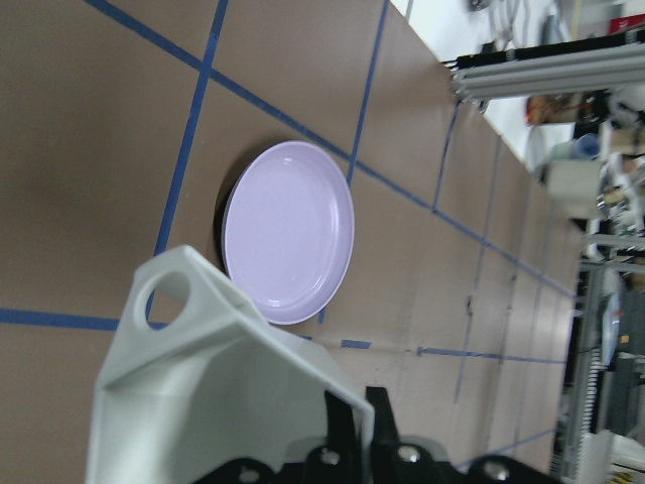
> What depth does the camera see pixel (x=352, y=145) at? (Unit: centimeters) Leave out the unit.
60.6
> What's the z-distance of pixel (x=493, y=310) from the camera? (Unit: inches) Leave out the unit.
42.6
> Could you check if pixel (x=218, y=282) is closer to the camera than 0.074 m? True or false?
False
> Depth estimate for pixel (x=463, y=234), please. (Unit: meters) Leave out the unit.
0.906
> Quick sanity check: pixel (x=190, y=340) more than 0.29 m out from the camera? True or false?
False
